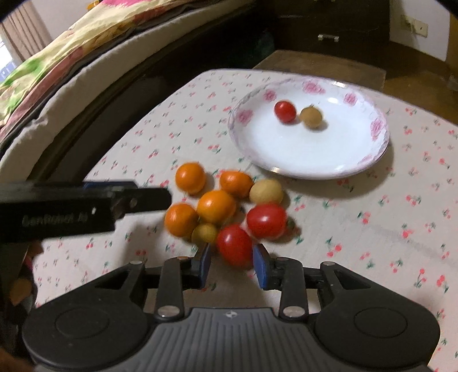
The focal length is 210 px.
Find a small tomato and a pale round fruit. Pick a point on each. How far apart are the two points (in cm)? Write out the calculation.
Small tomato: at (285, 111), depth ≈ 23.9 cm
Pale round fruit: at (266, 191), depth ≈ 19.0 cm
Gap in the image plane ≈ 10.6 cm
Depth gap = 23.9 - 19.0 = 4.9 cm
Straight-line distance = sqrt(gap in the image plane^2 + depth gap^2) = sqrt(10.6^2 + 4.9^2) = 11.7 cm
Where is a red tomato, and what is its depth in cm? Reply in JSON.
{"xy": [235, 245], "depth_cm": 14.5}
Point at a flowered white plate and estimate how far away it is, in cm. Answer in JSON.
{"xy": [378, 129], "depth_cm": 18.8}
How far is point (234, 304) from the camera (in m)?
0.165
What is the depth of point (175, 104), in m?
0.362
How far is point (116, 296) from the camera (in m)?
0.058
